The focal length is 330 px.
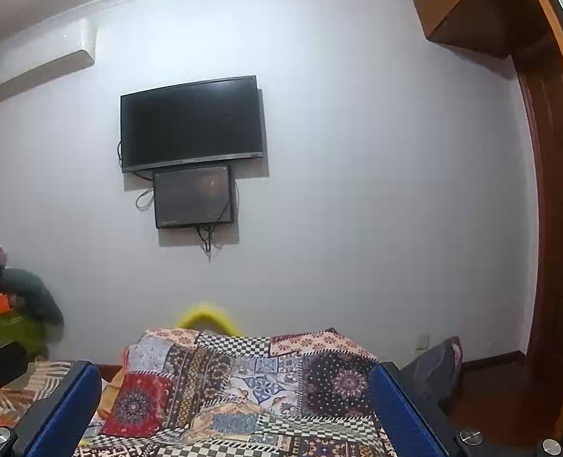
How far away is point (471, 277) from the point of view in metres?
1.717

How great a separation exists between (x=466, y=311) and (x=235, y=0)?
2.256m

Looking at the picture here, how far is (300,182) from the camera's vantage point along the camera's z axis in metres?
1.659

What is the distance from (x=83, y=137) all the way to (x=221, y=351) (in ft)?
4.759

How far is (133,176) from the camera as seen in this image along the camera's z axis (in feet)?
5.317

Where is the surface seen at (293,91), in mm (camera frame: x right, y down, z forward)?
(83, -724, 1651)

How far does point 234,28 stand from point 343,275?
1.482 m

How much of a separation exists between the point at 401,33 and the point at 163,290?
80.60 inches

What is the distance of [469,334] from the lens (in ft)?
5.691

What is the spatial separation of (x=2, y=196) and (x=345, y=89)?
217.1cm

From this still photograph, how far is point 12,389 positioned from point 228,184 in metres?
1.328

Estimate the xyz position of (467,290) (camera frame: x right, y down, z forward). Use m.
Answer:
(1.115, 0.319, 1.720)

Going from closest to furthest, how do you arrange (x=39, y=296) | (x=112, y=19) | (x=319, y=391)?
(x=319, y=391) < (x=39, y=296) < (x=112, y=19)

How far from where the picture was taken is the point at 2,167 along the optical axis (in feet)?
5.148

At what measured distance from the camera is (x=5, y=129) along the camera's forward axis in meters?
1.569

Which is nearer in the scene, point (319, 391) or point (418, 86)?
point (319, 391)

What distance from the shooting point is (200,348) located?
955 millimetres

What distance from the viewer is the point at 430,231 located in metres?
1.697

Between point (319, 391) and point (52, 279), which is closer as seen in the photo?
point (319, 391)

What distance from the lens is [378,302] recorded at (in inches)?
66.79

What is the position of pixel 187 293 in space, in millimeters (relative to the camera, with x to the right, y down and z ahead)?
(-485, 335, 1649)

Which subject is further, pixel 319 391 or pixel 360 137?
pixel 360 137

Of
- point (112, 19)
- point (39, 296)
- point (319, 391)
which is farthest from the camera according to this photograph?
point (112, 19)
